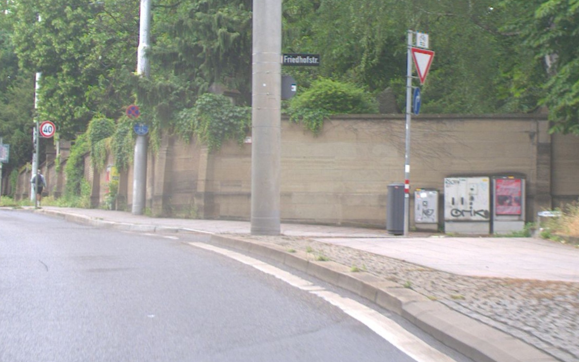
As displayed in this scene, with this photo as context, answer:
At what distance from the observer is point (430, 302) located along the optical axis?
1395 cm

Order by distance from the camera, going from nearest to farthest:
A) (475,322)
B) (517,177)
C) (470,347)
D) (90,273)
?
1. (470,347)
2. (475,322)
3. (90,273)
4. (517,177)

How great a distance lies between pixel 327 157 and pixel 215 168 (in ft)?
9.74

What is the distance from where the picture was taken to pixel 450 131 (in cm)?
4506

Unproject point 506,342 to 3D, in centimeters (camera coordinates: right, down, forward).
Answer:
(139, 103, 1145)

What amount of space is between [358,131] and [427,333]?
3256 centimetres

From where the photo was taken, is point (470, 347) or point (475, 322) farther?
point (475, 322)

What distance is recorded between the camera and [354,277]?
17284mm

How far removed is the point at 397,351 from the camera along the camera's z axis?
12039 mm

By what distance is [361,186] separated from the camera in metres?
45.4

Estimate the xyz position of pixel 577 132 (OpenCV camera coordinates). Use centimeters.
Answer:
(717, -121, 4433)

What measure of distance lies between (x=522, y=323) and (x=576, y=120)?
2935 cm

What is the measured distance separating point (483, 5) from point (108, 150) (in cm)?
2423

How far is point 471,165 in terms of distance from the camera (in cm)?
4480

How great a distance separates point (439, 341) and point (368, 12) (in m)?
37.1

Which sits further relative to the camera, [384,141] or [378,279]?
[384,141]

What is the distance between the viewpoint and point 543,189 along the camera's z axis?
4443 centimetres

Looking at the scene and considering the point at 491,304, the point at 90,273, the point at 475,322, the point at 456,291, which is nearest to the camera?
the point at 475,322

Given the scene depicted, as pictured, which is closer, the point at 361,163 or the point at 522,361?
the point at 522,361

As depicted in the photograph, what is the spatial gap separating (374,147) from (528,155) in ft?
12.9

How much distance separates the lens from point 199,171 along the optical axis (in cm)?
4733

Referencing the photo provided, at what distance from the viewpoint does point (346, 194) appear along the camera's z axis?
45.5m

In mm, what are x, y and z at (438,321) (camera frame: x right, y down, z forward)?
(1099, 1033, 13167)
